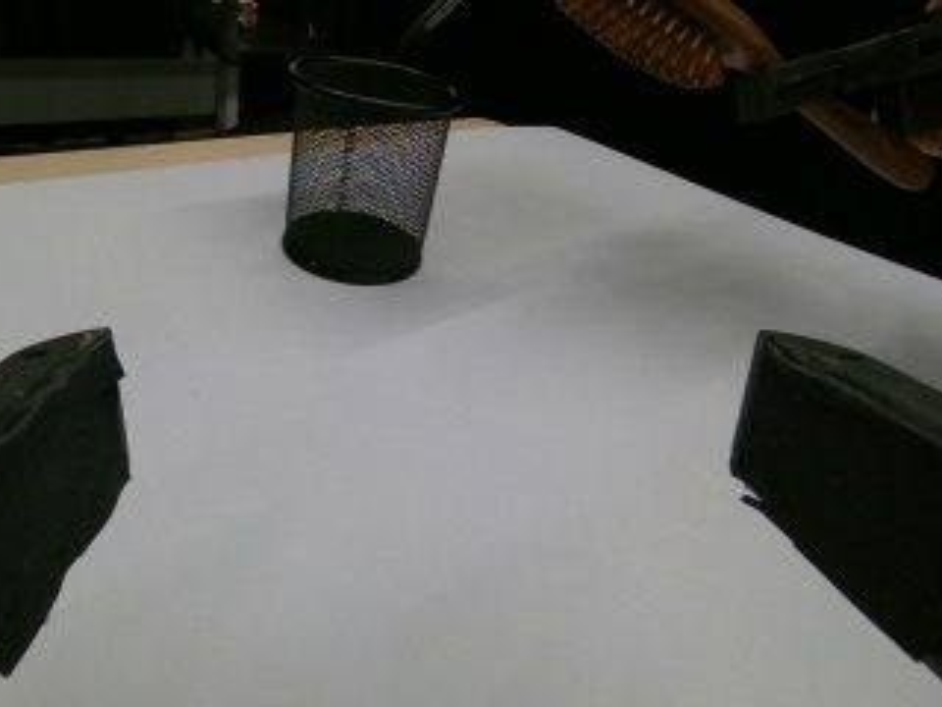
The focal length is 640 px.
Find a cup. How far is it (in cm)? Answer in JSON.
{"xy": [372, 110], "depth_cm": 29.6}
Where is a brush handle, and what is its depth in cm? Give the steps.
Pixel: (881, 151)
Edge pixels: (810, 104), (928, 182)
Size in the image = √((928 − 810)² + (182 − 104)²) = 141 px
True size ≈ 7.0 cm
Depth = focal length × true size / size in the image = 640 × 7.0 / 141 = 31.8 cm
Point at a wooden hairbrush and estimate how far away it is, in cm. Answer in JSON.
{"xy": [681, 36], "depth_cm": 32.1}
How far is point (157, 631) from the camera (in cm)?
17.5
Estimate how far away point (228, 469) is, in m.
0.23
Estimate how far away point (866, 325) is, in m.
0.42
